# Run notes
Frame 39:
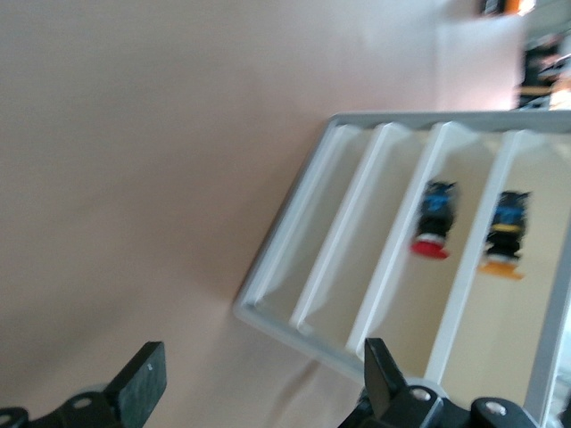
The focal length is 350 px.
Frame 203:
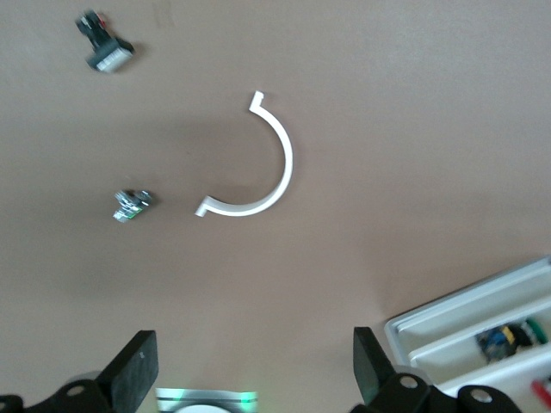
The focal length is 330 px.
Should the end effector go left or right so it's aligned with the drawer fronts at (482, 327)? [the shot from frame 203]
right
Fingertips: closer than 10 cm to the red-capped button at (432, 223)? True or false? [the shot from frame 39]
False.
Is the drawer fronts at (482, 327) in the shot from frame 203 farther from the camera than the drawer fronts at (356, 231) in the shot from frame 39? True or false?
True.
